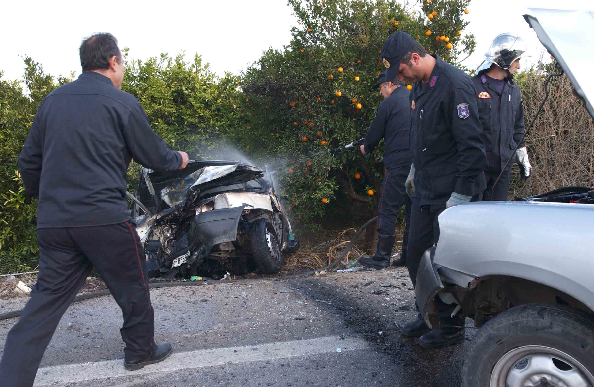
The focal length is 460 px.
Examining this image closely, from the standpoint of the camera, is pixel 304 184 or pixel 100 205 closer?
pixel 100 205

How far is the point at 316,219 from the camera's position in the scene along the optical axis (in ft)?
25.2

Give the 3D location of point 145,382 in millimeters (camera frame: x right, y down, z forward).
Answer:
(-896, 1121, 2752)

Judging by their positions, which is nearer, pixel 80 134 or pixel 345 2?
pixel 80 134

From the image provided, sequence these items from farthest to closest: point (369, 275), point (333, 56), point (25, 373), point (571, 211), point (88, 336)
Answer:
point (333, 56), point (369, 275), point (88, 336), point (25, 373), point (571, 211)

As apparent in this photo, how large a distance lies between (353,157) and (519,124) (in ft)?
8.73

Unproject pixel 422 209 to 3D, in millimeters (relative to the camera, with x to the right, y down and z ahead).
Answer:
(850, 112, 3150)

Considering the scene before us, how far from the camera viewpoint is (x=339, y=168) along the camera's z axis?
22.3 ft

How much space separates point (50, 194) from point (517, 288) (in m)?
2.45

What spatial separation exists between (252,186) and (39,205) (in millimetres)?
3753

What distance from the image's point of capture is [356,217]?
8070mm

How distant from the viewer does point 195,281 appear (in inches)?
202

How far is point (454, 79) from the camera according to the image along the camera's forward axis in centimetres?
286

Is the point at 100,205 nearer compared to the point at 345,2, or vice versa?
the point at 100,205

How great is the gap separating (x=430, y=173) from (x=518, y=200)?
0.66 meters

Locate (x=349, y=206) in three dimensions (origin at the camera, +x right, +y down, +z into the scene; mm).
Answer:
(897, 220, 7895)

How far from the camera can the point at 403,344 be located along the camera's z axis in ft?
10.7

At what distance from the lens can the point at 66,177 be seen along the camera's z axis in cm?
255

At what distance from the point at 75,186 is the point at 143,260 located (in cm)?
60

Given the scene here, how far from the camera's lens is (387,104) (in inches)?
186

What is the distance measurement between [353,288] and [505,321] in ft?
9.02

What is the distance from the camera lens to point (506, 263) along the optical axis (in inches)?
75.1

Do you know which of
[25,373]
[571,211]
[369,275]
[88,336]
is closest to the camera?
[571,211]
